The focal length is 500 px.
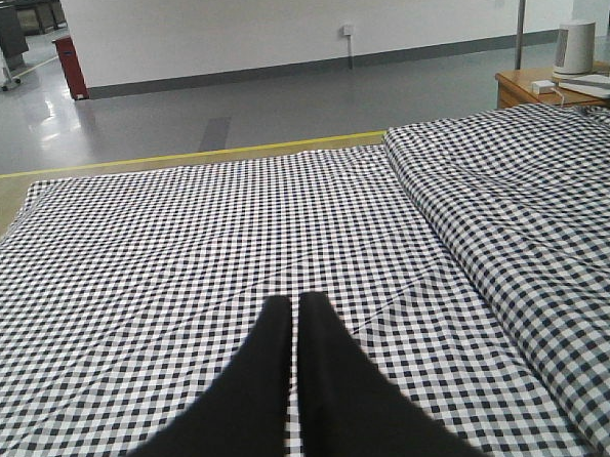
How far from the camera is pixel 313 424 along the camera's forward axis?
0.275 feet

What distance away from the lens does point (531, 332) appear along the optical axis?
2.225ft

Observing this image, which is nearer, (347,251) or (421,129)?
(347,251)

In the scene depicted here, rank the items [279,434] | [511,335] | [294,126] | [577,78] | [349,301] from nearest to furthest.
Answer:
[279,434] < [511,335] < [349,301] < [577,78] < [294,126]

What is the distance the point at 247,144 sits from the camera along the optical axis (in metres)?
3.18

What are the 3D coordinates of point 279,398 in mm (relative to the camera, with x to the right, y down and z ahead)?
(-4, 25, 78)

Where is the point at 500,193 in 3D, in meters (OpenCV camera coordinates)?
(0.374, -0.068, 0.978)

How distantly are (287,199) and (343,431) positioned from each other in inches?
46.04

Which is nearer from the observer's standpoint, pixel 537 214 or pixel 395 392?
pixel 395 392

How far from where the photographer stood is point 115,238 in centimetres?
117.2

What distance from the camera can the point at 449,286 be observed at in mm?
842

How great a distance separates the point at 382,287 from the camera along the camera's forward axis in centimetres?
87.6

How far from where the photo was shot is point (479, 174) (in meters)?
1.10

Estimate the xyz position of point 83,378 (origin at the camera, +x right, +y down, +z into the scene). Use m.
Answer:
(-0.334, 0.226, 0.778)

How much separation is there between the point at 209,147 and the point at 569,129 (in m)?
2.44

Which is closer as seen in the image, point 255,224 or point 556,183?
point 556,183

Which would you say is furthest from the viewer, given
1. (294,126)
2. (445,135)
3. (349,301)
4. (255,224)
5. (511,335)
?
(294,126)

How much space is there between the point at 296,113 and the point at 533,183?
9.244 feet

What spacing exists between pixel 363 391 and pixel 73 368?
2.740ft

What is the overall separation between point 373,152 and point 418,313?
71.6 centimetres

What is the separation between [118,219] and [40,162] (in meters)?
2.62

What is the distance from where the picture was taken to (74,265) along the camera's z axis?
42.68 inches

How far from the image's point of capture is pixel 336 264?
954mm
